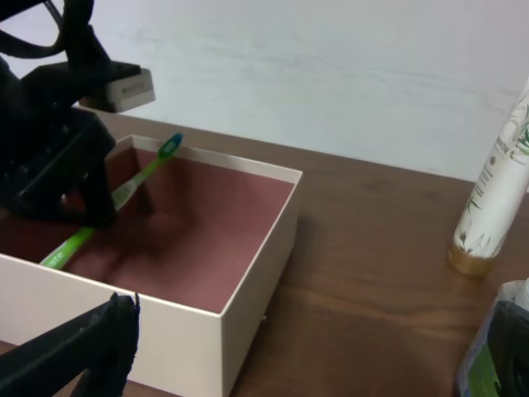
* **lateral gap from the fingertips to the tube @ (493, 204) (millimetres; count left as positive):** -169
* **lateral gap from the fingertips to the toothbrush (millimetres; positive means left):** 176
* **gripper advance to level with the tube (millimetres):** 232
* **the toothbrush offset from the gripper tips along pointing direction (millimetres):** 166
